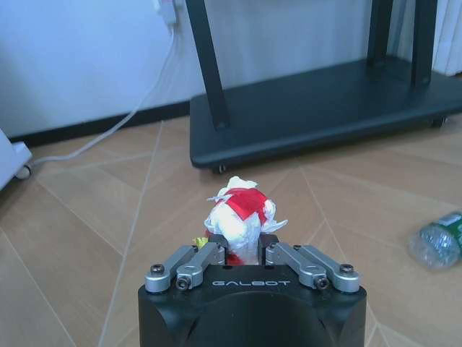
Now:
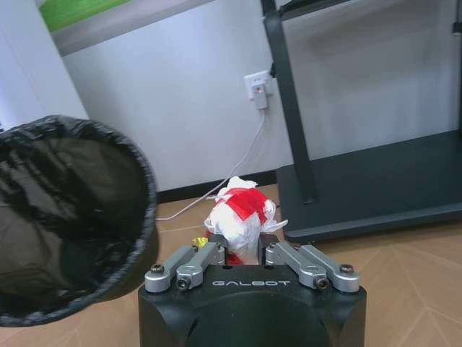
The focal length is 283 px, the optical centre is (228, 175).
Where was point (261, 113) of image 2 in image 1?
[171, 29]
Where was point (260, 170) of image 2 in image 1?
[174, 101]
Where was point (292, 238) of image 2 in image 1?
[202, 164]
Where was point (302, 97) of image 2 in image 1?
[216, 13]
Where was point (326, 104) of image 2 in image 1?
[243, 23]
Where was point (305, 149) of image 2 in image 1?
[215, 65]
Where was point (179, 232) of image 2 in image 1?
[79, 171]
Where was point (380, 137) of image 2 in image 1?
[298, 64]
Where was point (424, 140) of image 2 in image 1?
[337, 67]
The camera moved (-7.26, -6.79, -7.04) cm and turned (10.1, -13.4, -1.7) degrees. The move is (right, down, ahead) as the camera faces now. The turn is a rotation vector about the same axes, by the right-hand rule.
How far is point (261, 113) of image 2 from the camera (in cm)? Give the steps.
Match in image 1: (171, 29)
Lens distortion: small
Without the rotation = (171, 29) rotated by (-10.1, 13.4, 1.7) degrees = (243, 89)
Parallax in y = 89 - 113 = -24 px
Pixels from centre = 89 - 175 = -86 px
Depth = (focal length * move down - pixels from centre * move ahead) / parallax = (283 * (-6.79) - (-86) * (-7.04)) / (-24) = (-1921.57 - 605.44) / (-24) = -2527.01 / (-24) = 105.3 cm
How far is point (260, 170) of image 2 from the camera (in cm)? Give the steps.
Match in image 1: (174, 101)
Lens distortion: small
Without the rotation = (174, 101) rotated by (-10.1, 13.4, 1.7) degrees = (243, 153)
Parallax in x = 243 - 260 = -17 px
Pixels from centre = 243 - 228 = 15 px
Depth = (focal length * move right - pixels from centre * move ahead) / parallax = (283 * (-7.26) - 15 * (-7.04)) / (-17) = (-2054.58 - (-105.6)) / (-17) = -1948.98 / (-17) = 114.6 cm
